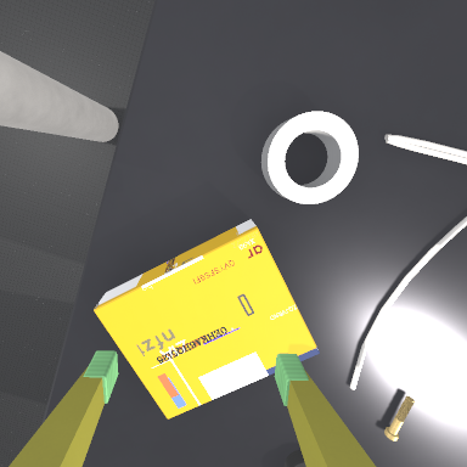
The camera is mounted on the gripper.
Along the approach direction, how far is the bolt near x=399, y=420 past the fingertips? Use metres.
about 0.070 m
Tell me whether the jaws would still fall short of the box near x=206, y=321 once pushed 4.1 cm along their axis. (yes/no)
yes
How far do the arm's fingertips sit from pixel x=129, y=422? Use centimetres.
about 15.2 cm
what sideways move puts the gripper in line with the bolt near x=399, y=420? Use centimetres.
15.5 cm to the right
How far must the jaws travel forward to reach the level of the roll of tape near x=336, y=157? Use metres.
about 0.068 m
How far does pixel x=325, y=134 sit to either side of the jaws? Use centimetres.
7.4 cm to the right
